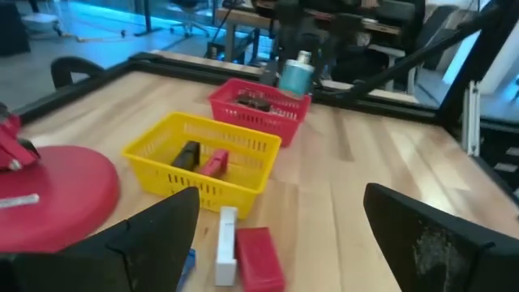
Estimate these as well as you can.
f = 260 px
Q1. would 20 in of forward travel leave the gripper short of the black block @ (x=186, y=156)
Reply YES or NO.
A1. NO

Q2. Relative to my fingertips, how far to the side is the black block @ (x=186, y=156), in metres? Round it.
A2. Estimate: 0.10 m to the left.

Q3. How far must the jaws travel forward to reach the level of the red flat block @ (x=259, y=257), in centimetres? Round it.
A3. Close to 9 cm.

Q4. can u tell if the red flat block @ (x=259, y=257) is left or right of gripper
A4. Left, no doubt.

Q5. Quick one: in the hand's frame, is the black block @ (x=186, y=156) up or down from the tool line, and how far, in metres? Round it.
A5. The TCP, moving up or down in the gripper frame to center on the black block @ (x=186, y=156), needs to go 0.06 m down.

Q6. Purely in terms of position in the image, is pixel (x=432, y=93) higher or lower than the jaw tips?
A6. In the image, pixel (x=432, y=93) appears higher than the jaw tips.

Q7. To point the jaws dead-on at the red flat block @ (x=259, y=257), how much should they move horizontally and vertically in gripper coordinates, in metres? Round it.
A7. Move the gripper 0.01 m to the left and 0.12 m down.

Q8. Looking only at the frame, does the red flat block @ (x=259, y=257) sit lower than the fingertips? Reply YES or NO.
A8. YES.

